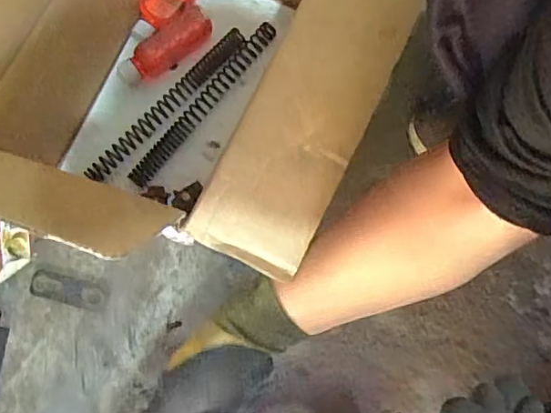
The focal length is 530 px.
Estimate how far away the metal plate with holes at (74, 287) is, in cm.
59.5
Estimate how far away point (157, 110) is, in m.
0.612
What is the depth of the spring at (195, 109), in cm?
62.5
